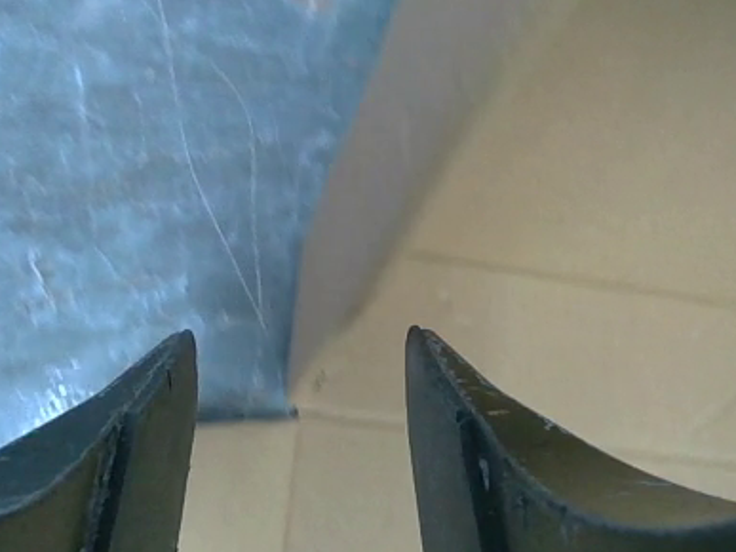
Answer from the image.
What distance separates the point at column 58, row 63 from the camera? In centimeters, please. 24.5 cm
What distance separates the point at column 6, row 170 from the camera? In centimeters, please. 23.5 cm
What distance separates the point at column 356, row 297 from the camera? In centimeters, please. 17.3 cm
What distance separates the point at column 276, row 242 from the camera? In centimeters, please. 25.2 cm
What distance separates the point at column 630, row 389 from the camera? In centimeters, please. 27.3 cm
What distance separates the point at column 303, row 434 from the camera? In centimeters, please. 24.3 cm
